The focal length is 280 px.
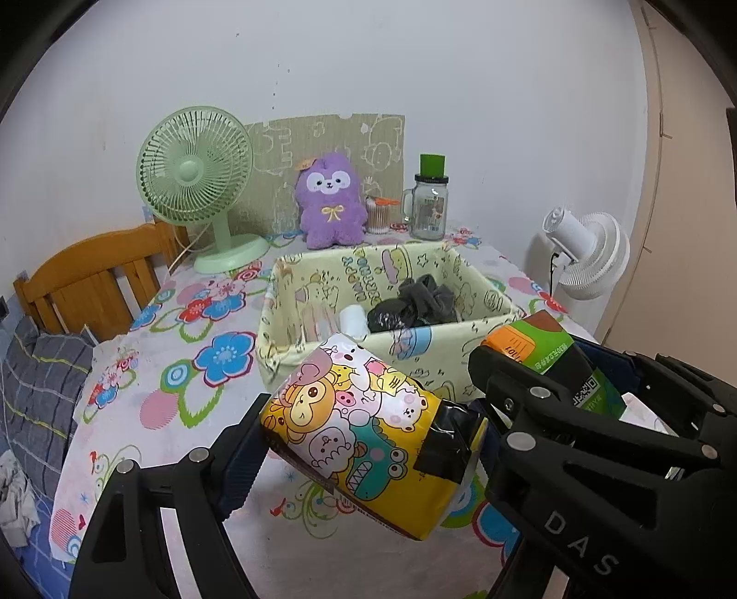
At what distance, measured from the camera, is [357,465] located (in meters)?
0.082

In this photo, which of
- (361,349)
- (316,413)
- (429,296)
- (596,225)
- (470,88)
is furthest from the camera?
(596,225)

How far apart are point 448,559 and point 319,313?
27.4 centimetres

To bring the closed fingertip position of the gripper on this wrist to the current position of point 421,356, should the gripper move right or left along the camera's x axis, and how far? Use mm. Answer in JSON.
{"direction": "right", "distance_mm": 34}

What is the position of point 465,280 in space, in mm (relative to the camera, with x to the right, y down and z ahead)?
(93, -41, 267)

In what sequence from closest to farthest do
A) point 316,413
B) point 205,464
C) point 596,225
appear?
point 205,464 < point 316,413 < point 596,225

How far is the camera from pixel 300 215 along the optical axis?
23.41 inches

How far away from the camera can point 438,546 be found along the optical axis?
0.482 ft

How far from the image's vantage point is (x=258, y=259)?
529 millimetres

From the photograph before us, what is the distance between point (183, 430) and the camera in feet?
0.714

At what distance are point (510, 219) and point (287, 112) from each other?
67.3 cm

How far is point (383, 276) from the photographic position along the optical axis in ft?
1.024

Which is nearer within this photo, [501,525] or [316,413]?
[316,413]

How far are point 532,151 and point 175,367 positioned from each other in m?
0.951

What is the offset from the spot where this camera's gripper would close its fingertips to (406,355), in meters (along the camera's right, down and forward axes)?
(0.023, -0.013, 0.053)

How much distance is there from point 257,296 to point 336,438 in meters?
0.372

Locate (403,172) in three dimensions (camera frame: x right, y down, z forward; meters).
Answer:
(0.078, -0.364, 0.619)

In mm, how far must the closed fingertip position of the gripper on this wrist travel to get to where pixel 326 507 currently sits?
115

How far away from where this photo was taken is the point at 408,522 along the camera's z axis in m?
0.073

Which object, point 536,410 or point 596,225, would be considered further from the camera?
point 596,225

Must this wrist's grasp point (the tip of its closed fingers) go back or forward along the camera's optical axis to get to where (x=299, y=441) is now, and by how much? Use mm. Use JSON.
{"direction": "back", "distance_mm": 41}

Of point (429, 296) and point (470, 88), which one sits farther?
point (470, 88)

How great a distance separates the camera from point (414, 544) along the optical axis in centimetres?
14.9

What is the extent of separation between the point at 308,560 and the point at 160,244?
728 millimetres

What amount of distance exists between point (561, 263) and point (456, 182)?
1.234 feet

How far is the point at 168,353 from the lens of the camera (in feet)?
0.998

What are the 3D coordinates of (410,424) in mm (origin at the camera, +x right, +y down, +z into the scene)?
(13, 35, 92)
